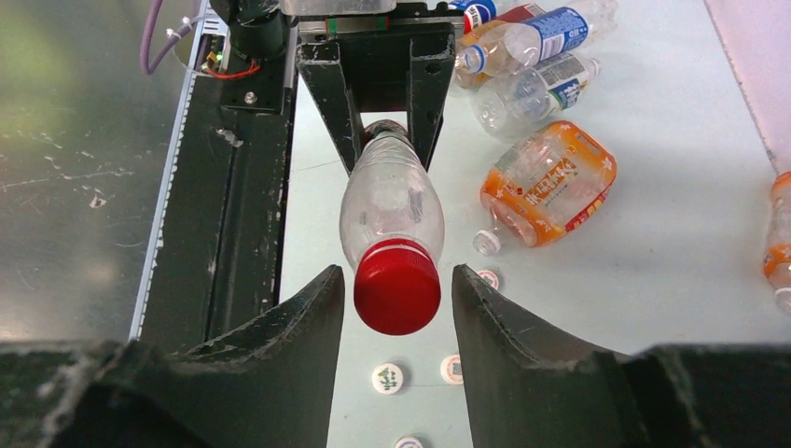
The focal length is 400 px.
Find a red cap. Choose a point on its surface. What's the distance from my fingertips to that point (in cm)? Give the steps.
Where the fingertips would meet: pixel (397, 273), depth ≈ 14.9 cm
Red cap: pixel (396, 279), depth ≈ 13.2 cm
Forward = object depth − fingertip depth = 13.2 − 14.9 = -1.7 cm
Right of the fingertips ≈ 0.0 cm
Down from the fingertips ≈ 0.0 cm
Straight-line distance = √(forward² + right² + down²) = √((-1.7)² + 0.0² + 0.0²) = 1.7 cm
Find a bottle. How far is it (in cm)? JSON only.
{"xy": [391, 209], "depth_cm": 15.6}
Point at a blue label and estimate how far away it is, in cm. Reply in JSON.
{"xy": [562, 25], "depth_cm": 47.3}
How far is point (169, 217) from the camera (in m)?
0.421
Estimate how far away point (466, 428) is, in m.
0.395
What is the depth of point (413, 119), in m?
0.218
